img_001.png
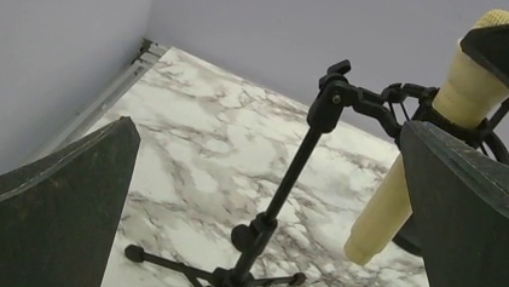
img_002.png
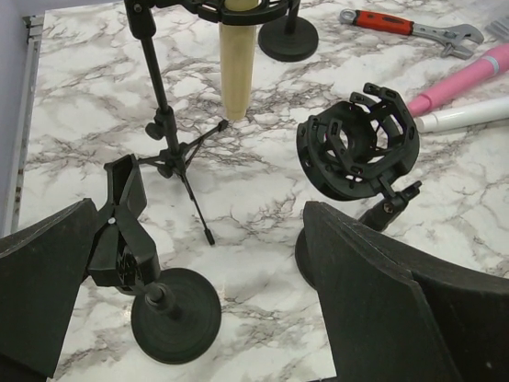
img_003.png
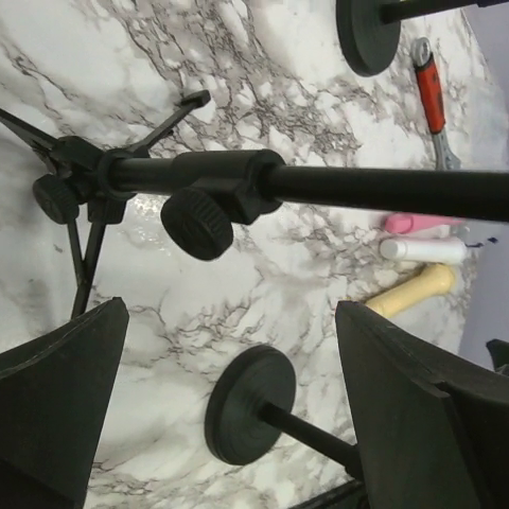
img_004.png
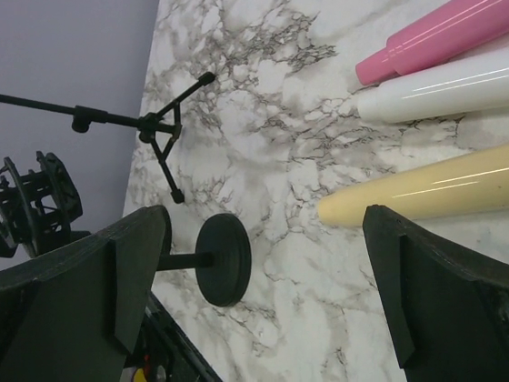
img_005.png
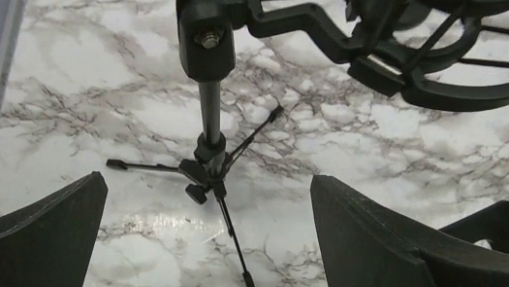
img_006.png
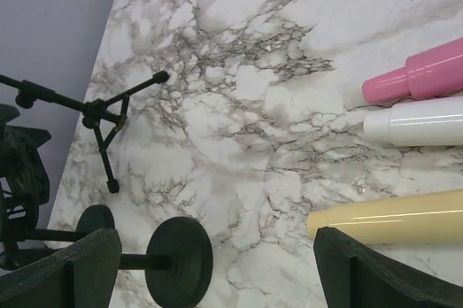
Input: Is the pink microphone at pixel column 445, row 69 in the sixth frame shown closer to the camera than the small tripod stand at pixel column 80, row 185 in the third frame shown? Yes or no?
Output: no
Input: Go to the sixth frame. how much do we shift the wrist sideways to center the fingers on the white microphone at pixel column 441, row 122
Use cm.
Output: right: 14cm
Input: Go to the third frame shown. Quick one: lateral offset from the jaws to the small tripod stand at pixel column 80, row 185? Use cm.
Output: left: 7cm
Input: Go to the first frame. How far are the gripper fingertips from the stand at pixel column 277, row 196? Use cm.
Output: 24cm
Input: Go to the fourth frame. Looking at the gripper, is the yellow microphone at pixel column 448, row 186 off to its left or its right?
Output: right
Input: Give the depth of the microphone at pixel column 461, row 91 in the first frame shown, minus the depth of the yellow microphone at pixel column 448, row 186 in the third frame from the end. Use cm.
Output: 10cm
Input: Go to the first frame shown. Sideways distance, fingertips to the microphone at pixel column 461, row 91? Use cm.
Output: right: 11cm
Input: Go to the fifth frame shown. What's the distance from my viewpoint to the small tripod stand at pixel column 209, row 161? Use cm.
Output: 26cm
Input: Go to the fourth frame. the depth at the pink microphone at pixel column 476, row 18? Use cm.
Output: 21cm
